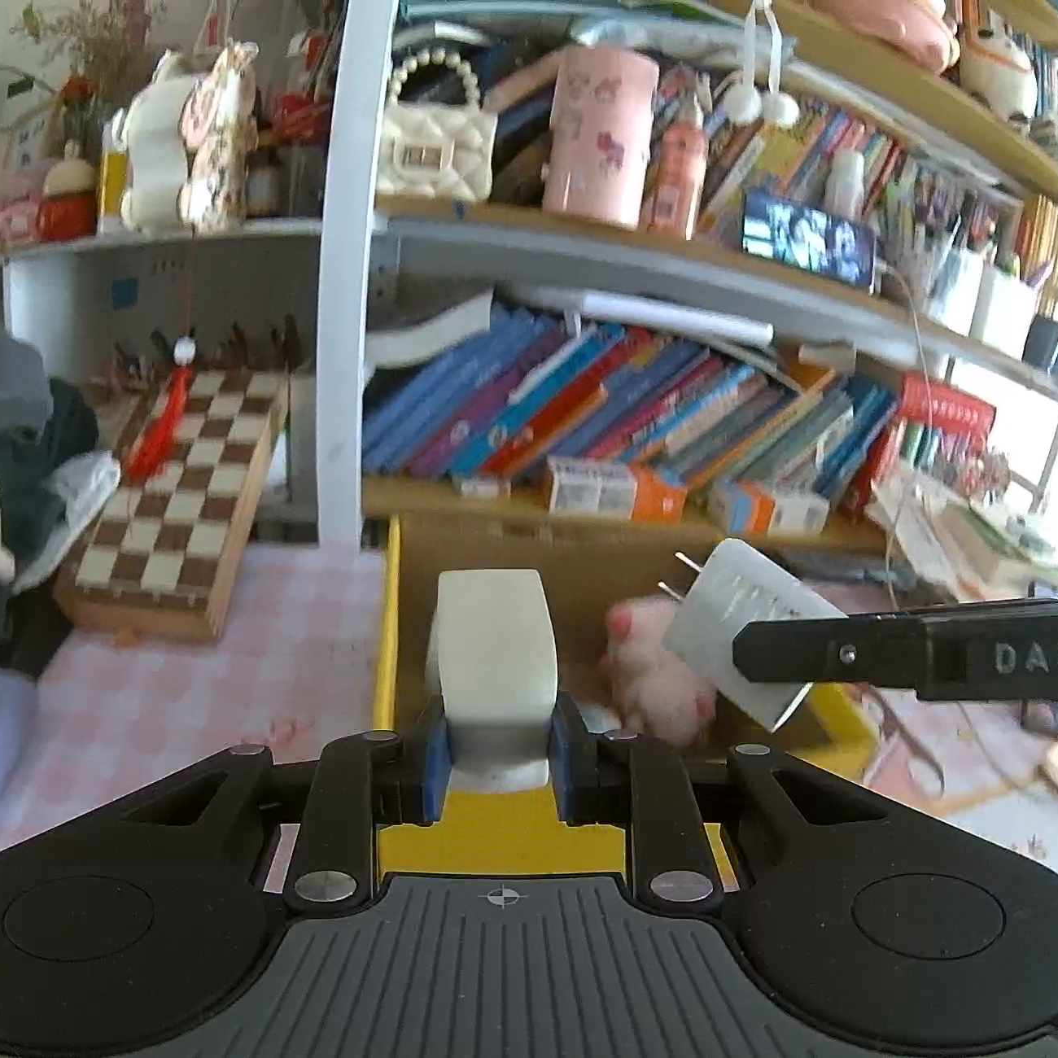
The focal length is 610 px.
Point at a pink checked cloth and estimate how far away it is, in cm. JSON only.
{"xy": [284, 681], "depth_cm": 40.9}
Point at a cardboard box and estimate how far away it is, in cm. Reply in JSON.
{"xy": [592, 567], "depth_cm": 42.2}
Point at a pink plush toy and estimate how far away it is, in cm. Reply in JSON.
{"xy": [659, 696], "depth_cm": 37.6}
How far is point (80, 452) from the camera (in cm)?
48.3
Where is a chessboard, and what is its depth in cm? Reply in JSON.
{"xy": [153, 567], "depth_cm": 41.0}
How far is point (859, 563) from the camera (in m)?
0.688
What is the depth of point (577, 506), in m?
0.614
